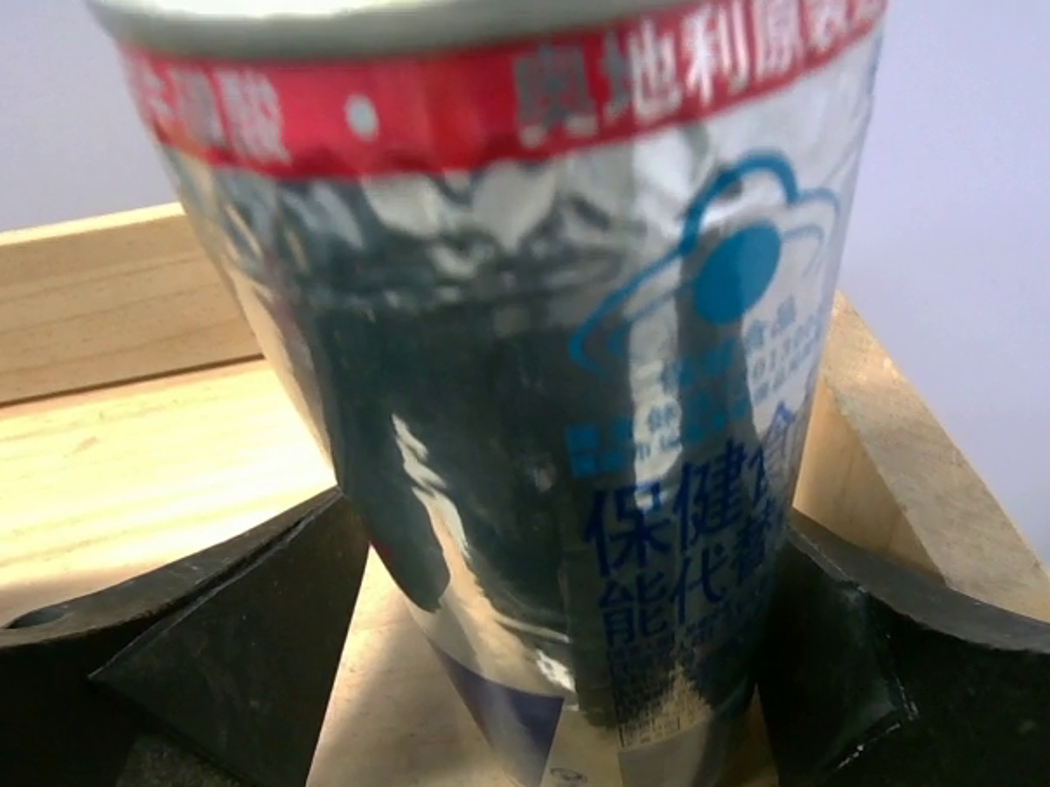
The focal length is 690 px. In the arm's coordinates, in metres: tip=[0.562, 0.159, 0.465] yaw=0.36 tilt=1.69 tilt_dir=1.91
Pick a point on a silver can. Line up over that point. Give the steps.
Silver can: pixel (524, 238)
Where the gripper would land: (559, 552)
Error right in the picture ≈ 0.014 m (measured parallel to the ground, though from here the point appears left of the landing spot)
Error up in the picture ≈ -0.052 m (measured parallel to the ground, though from here the point appears above the landing spot)
Picture right, in the arm's axes = (cos(yaw), sin(yaw)) = (cos(0.36), sin(0.36)) = (0.936, 0.352)
Picture up, in the arm's axes = (-sin(yaw), cos(yaw)) = (-0.352, 0.936)
Move = error right × picture right + error up × picture up = 0.014 × (0.936, 0.352) + (-0.052) × (-0.352, 0.936) = (0.031, -0.044) m
New position = tip + move = (0.562, 0.159) + (0.031, -0.044) = (0.593, 0.115) m
Distance to move = √(0.031² + (-0.044)²) = 0.054 m
Lined up already (within 0.02 m)? 0.054 ≥ 0.02, so no
